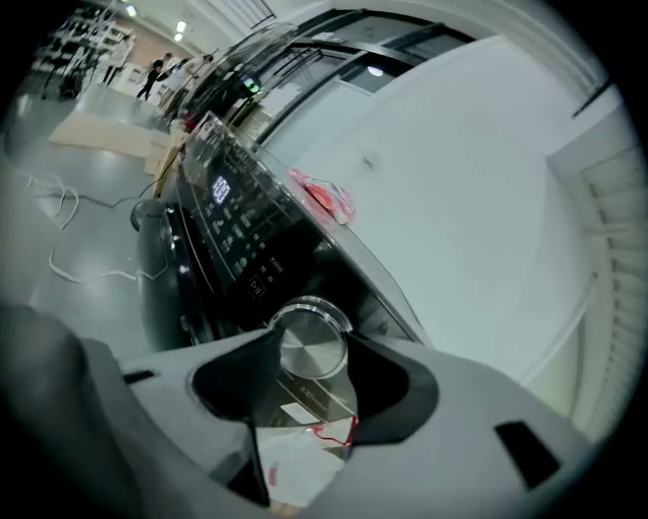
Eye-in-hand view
How much distance lies between the lit control panel seen at (234, 228) and the spot at pixel (409, 141), point to point, in millimeters?
Answer:
approx. 1055 millimeters
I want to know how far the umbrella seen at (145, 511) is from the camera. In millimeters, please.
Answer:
not in frame
